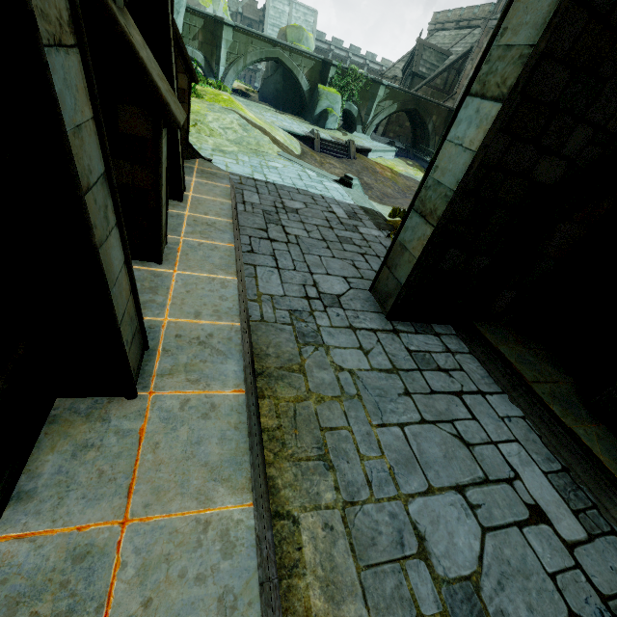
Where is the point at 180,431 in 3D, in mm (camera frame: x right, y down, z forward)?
(-1187, 1142, 2867)

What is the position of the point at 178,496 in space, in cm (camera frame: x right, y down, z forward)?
(-104, 150, 246)

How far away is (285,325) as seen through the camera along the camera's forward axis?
16.3 feet

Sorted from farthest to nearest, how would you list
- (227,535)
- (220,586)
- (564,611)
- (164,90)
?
(164,90) → (564,611) → (227,535) → (220,586)

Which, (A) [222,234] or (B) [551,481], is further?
(A) [222,234]

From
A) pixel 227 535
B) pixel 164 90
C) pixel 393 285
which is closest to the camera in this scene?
pixel 227 535

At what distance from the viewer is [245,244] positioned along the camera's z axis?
6.70 metres

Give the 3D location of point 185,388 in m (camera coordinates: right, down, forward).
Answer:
(-1.29, 0.83, 3.23)

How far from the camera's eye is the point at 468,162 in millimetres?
4383

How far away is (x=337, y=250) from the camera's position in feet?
25.6

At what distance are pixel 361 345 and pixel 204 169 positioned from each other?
7.18 metres

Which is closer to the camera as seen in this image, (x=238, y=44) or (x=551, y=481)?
(x=551, y=481)

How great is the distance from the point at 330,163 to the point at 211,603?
881 inches

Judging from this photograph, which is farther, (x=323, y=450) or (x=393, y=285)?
(x=393, y=285)

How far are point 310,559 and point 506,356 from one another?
4676 mm

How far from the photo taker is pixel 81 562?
2021 millimetres

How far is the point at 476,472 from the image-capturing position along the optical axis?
377 centimetres

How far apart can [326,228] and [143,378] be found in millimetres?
6746

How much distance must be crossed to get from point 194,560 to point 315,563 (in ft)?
3.41

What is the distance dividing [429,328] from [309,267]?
275 cm

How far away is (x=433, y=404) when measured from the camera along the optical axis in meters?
4.48

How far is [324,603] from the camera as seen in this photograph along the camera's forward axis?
243 centimetres

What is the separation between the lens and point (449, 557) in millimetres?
2941
